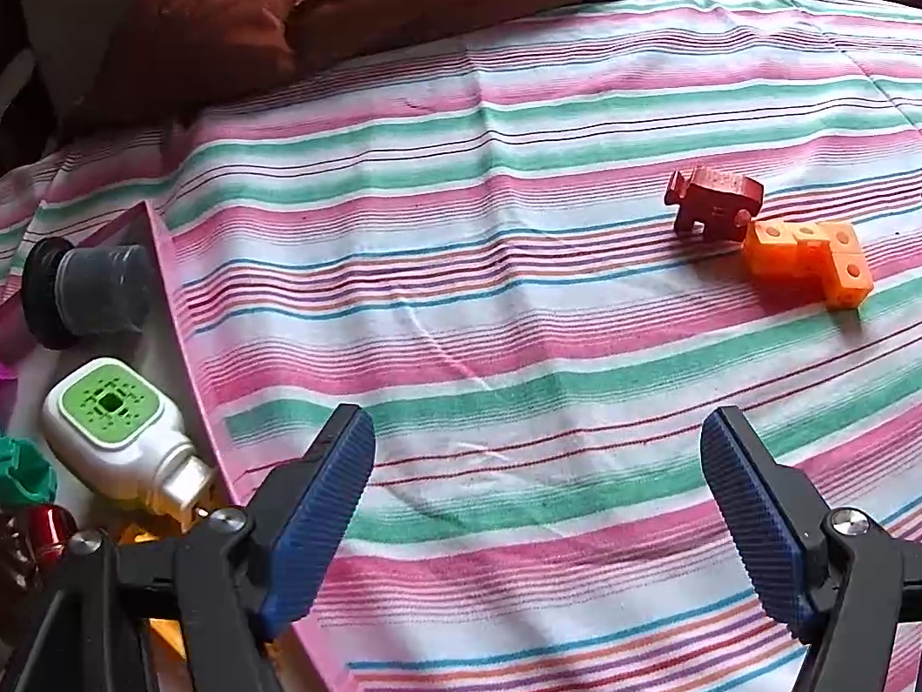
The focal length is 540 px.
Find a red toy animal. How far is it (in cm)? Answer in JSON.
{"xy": [713, 199], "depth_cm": 24.5}
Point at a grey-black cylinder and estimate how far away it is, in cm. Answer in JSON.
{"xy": [93, 291], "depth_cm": 18.4}
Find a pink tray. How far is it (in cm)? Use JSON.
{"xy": [163, 269], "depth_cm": 20.2}
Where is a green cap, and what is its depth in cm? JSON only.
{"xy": [115, 434], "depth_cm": 13.9}
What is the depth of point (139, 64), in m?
0.283
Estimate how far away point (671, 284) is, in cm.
24.3
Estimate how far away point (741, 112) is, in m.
0.330
